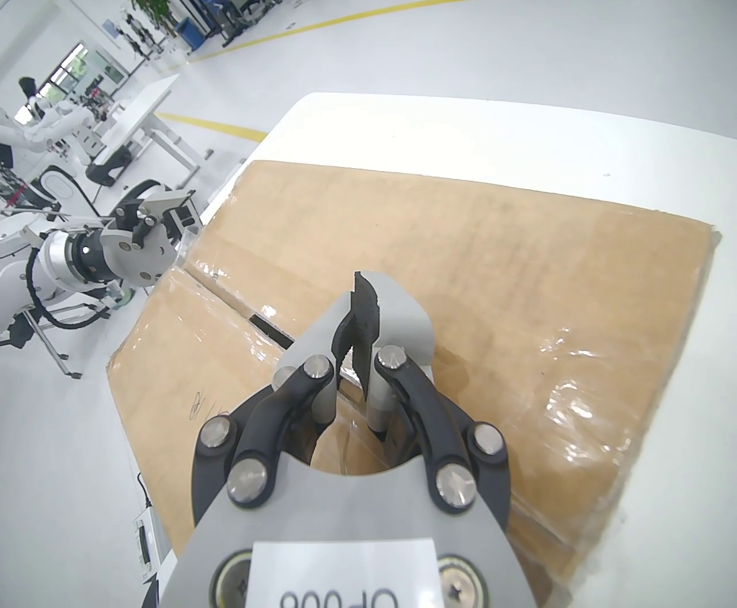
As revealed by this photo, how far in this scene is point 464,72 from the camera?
1.345 m

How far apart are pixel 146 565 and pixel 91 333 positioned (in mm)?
1685

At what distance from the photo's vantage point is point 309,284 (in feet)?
0.526

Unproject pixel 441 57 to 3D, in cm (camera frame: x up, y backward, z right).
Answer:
(132.3, -147.7, 46.5)

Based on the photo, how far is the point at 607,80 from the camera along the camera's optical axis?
0.978 metres

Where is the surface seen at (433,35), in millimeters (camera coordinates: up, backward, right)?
(1581, -1600, 463)

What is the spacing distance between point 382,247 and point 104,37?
7.052m

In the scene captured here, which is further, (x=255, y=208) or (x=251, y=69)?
(x=251, y=69)

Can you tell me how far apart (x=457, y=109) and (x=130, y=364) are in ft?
1.609

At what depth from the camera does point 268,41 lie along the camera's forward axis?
2815 millimetres

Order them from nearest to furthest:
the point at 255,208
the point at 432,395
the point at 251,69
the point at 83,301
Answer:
the point at 432,395 < the point at 255,208 < the point at 83,301 < the point at 251,69

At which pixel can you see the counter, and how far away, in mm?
(403, 115), 443 mm

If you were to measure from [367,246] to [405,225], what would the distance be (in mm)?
23

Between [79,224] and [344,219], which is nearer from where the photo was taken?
[344,219]

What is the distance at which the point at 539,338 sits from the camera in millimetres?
110

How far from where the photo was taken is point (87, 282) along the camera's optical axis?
28.4cm

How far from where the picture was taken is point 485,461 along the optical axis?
6.2 cm

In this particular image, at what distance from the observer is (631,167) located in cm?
24.6
